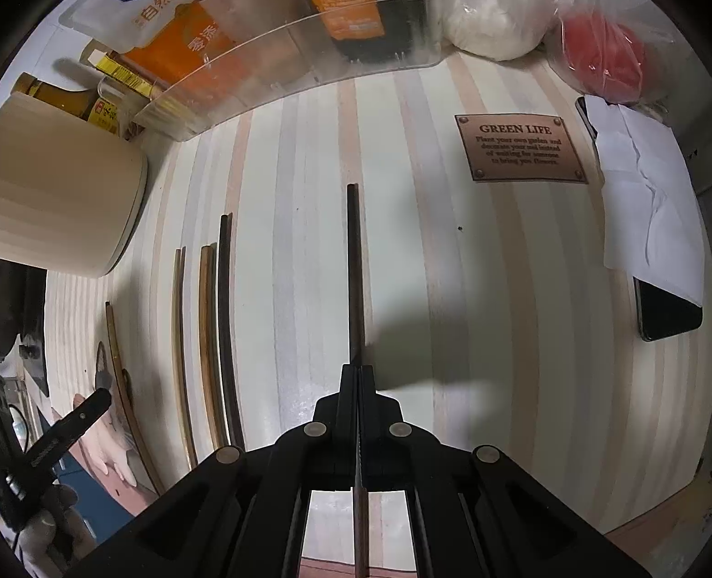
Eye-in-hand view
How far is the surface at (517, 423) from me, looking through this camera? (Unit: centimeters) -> 10.7cm
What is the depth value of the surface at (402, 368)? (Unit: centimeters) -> 12.6cm
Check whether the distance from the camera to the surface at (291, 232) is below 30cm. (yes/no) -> yes
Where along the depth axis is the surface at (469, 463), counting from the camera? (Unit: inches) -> 2.4in
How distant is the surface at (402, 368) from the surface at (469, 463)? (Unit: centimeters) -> 6.7cm
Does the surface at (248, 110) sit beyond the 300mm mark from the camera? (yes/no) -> no
